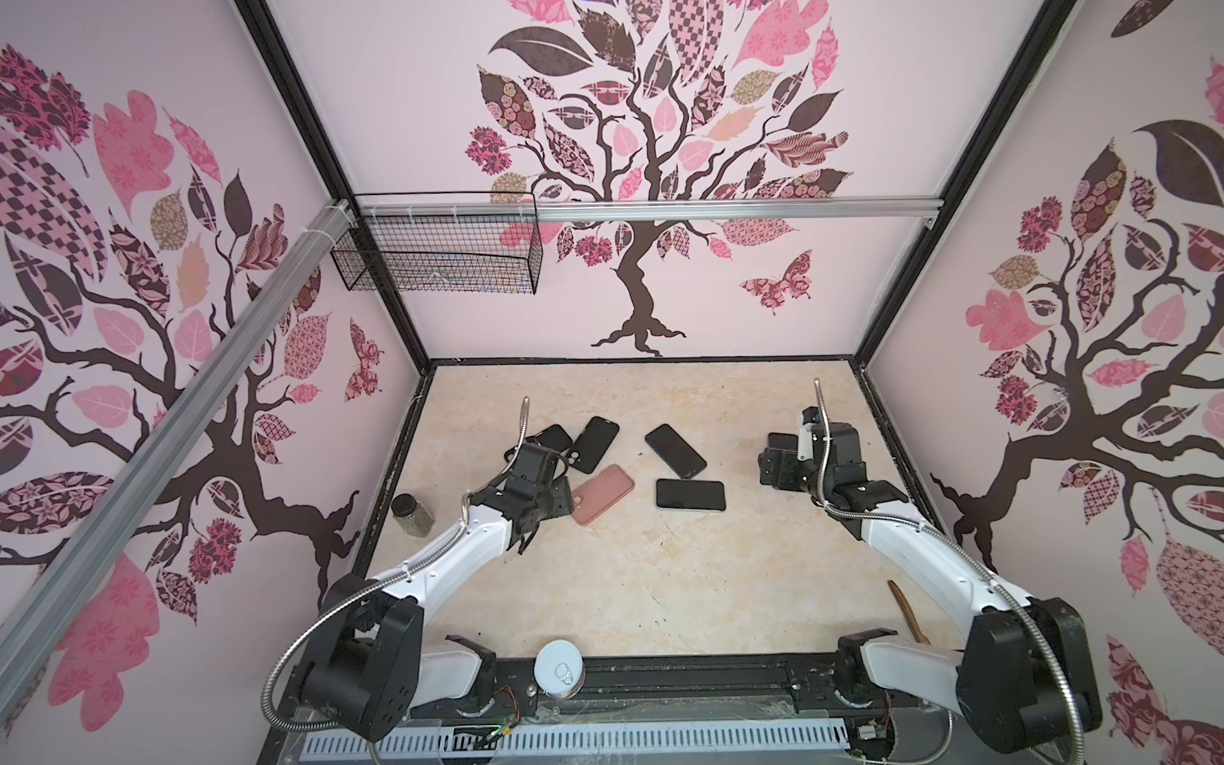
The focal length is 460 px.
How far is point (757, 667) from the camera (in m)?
0.783
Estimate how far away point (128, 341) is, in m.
0.526
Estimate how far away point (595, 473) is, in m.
1.018
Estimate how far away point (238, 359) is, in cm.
63.2
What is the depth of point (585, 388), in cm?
118.4
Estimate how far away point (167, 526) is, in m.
0.569
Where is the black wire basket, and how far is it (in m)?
(492, 254), 0.821 m
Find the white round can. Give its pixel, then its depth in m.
(559, 669), 0.722 m
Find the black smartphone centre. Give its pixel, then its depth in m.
(664, 440), 1.082 m
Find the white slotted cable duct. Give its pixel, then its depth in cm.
(830, 734), 71.8 cm
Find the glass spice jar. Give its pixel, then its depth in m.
(406, 510), 0.858 m
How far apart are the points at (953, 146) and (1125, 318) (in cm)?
45.5
